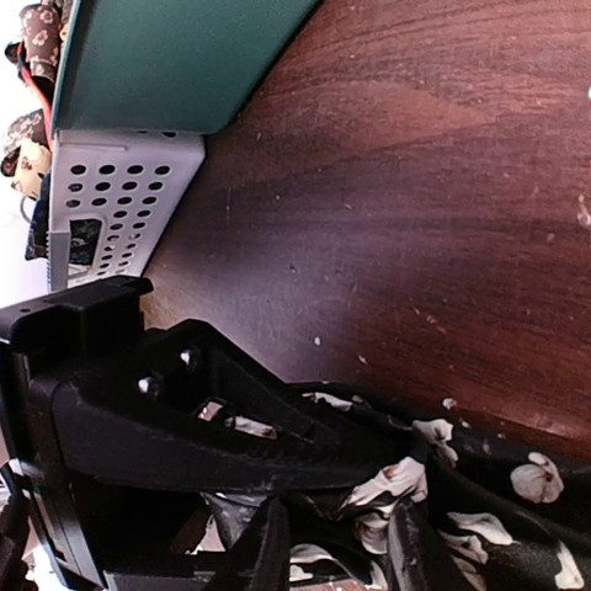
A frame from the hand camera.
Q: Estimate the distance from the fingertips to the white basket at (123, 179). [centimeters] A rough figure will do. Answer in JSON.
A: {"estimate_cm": 19}
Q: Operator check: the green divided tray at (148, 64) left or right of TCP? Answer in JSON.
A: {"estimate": "left"}
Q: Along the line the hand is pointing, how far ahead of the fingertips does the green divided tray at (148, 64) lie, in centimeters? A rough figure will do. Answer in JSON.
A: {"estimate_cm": 9}
